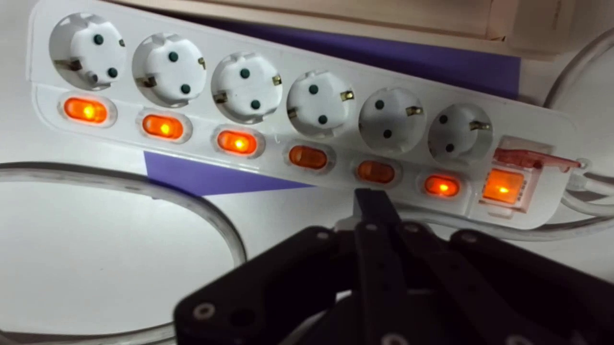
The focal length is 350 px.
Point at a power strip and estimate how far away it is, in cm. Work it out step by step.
Pixel: (171, 86)
Opposite edges: (28, 57), (571, 169)
Apparent size = √((571 - 28)² + (169 - 57)²) = 554 px
True size ≈ 31.0 cm
Depth = focal length · true size / apparent size = 350 · 31.0 / 554 = 19.6 cm
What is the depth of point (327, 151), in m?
0.207
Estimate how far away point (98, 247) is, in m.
0.248
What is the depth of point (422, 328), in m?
0.079
